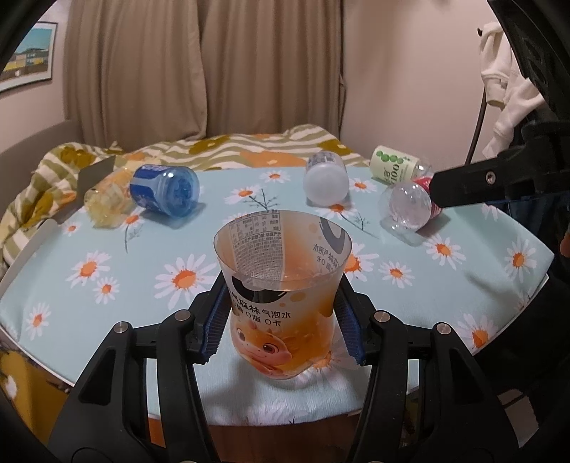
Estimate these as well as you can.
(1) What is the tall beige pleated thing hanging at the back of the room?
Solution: It is a curtain.
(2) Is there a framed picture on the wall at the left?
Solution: Yes, there is.
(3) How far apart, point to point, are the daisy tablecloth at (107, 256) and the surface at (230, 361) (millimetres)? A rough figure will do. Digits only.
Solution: 191
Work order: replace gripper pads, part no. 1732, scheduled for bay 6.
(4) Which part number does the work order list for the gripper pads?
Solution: Part no. 1732
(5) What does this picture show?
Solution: A black gripper holds an orange and clear patterned cup over a table with a floral cover, with several more cups lying on it and curtains behind.
